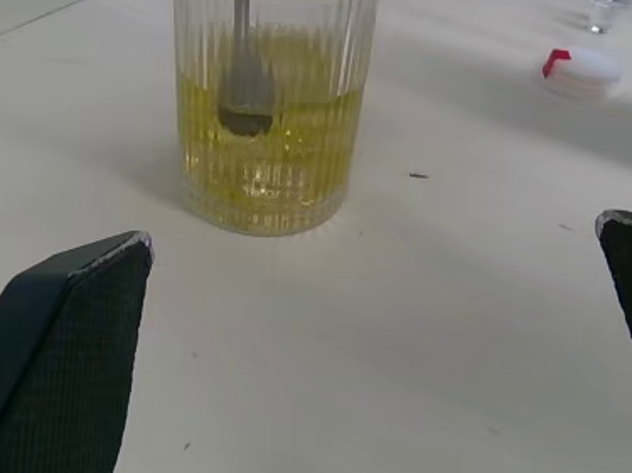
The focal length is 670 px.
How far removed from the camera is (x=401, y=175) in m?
0.28

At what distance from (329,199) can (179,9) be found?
8.6 centimetres

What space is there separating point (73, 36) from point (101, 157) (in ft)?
0.37

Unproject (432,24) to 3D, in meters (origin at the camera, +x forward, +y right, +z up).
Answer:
(0.398, 0.071, 0.130)

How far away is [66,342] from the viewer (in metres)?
0.07

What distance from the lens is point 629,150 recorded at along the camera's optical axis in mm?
314

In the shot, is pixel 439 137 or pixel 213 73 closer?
pixel 213 73

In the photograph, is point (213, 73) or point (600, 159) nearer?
point (213, 73)

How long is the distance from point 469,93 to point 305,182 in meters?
0.14

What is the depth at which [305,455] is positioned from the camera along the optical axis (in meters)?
0.18

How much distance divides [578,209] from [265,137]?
0.453 ft

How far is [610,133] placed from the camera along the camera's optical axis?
1.063 ft

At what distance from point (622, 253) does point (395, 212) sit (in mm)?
169

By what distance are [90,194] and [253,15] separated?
102 mm

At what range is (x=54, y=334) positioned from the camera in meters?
0.07

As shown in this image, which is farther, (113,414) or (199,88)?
(199,88)

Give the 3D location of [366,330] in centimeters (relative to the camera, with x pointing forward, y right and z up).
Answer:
(21.7, 1.6, -3.0)

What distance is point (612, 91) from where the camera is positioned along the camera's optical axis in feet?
1.17

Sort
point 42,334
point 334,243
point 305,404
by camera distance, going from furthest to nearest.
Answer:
point 334,243 > point 305,404 > point 42,334

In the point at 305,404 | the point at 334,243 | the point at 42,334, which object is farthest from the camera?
the point at 334,243

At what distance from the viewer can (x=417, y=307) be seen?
0.745ft

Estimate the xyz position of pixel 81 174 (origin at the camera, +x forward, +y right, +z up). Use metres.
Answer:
(0.263, -0.093, 0.025)

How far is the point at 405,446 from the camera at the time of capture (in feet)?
0.61
